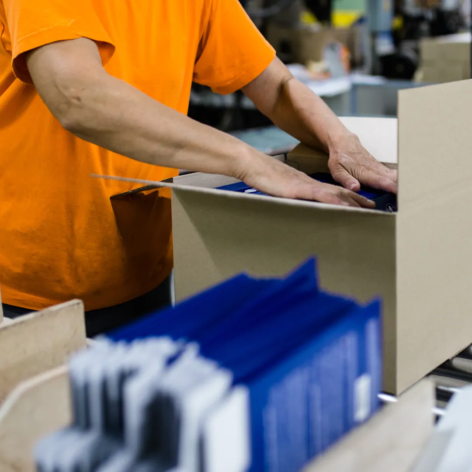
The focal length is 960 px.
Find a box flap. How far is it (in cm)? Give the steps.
Position in the image: (235, 194)
Edges: (91, 175), (393, 215)
Size in the image = √((393 - 91)² + (215 - 175)²) = 305 px
Actual size ≈ 36.1 cm
Distance from the camera = focal length × actual size / size in the image = 960 × 36.1 / 305 = 113.6 cm
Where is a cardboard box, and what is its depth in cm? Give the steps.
Position in the image: (312, 42)
Edges: (267, 39), (360, 43)
Size in the image = √((360 - 267)² + (43 - 39)²) = 93 px
Actual size ≈ 39.9 cm
Distance from the camera = focal length × actual size / size in the image = 960 × 39.9 / 93 = 411.9 cm
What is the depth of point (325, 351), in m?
0.827
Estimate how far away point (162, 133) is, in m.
1.176
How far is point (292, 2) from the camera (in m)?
4.200
